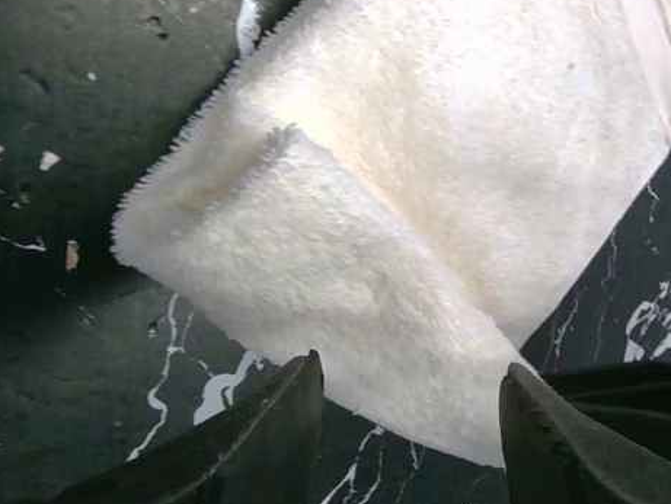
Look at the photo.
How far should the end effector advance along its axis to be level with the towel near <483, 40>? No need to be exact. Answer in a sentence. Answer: Depth-wise, along the approach, the towel near <483, 40> lies in front of the fingers by 10 cm.
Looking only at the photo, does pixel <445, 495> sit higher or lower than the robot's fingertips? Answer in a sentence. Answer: In the photo, pixel <445, 495> appears lower than the robot's fingertips.
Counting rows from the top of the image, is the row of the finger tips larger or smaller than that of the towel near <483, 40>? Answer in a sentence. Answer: The row number is larger for the finger tips.
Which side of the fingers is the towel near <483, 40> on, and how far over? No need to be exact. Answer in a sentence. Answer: Measured sideways from the fingers, the position of the towel near <483, 40> is 2 cm right.
